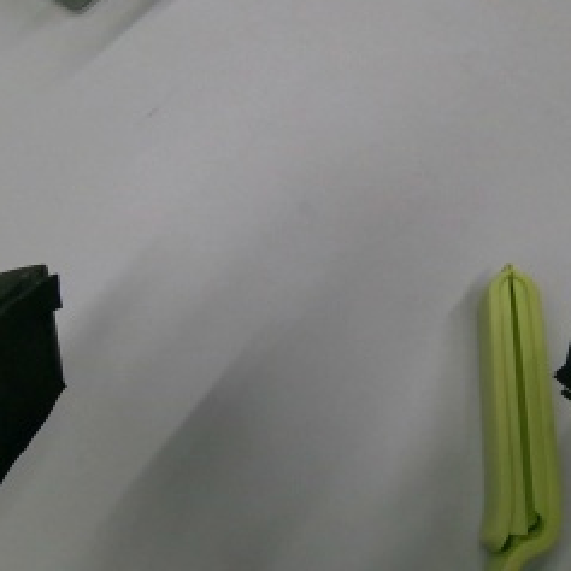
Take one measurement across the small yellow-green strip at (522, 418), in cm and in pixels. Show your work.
Physical size: about 1.3 cm
Edge pixels: (483, 418), (552, 418)
Size in the image = 552 - 483 = 69 px
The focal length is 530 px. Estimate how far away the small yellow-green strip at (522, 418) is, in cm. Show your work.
Depth = focal length * physical size / size in the image = 530 * 1.3 / 69 = 10.0 cm
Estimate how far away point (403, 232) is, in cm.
13.4
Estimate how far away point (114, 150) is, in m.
0.156
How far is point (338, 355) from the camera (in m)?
0.123
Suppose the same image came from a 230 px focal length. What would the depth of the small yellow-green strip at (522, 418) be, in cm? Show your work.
Depth = focal length * physical size / size in the image = 230 * 1.3 / 69 = 4.3 cm
